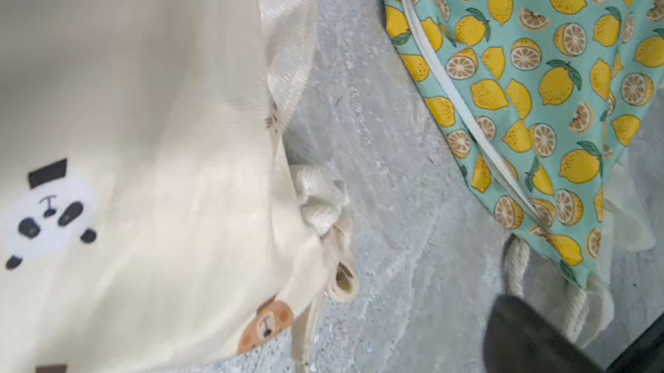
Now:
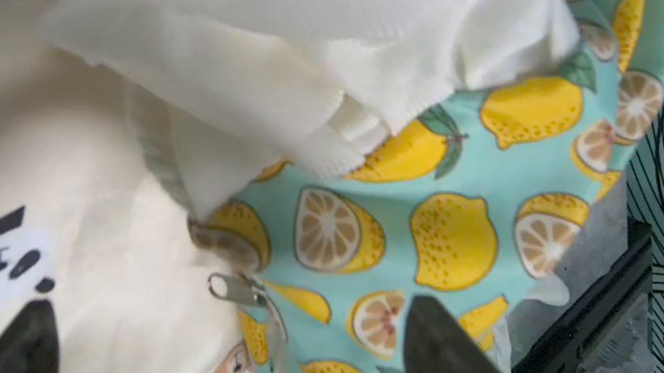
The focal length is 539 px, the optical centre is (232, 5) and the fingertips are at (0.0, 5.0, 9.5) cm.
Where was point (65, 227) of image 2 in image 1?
[102, 181]
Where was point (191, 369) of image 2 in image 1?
[220, 320]
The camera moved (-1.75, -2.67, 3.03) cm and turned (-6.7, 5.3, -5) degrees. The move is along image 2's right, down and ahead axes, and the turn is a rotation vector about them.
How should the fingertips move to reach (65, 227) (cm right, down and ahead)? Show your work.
Same point in image 1: (102, 181)
Lens distortion: small
With the camera's turn undone = (102, 181) rotated by (6.7, -5.3, 5) degrees = (40, 103)
Parallax in y = 103 - 227 = -124 px
Pixels from centre = 103 - 5 = 98 px
Depth = (focal length * move down - pixels from centre * move ahead) / parallax = (539 * (-2.67) - 98 * 3.03) / (-124) = (-1439.13 - 296.94) / (-124) = -1736.07 / (-124) = 14.0 cm
Right of the camera: about -4.3 cm
Down from the camera: about 5.4 cm
Offset = (right, down, depth) - fingertips = (-4.3, 5.4, 14.0) - (0.0, 5.0, 9.5) = (-4.3, 0.4, 4.5) cm
Between the fingers? no
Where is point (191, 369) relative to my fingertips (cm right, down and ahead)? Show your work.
Same point in image 1: (220, 320)
Lens distortion: small
With the camera's turn undone = (220, 320) rotated by (6.7, -5.3, 5) degrees = (149, 239)
Parallax in y = 239 - 369 = -130 px
Pixels from centre = 239 - 5 = 234 px
Depth = (focal length * move down - pixels from centre * move ahead) / parallax = (539 * (-2.67) - 234 * 3.03) / (-130) = (-1439.13 - 709.02) / (-130) = -2148.15 / (-130) = 16.5 cm
Right of the camera: about -1.2 cm
Down from the camera: about 10.4 cm
Offset = (right, down, depth) - fingertips = (-1.2, 10.4, 16.5) - (0.0, 5.0, 9.5) = (-1.2, 5.4, 7.0) cm
Between the fingers? no
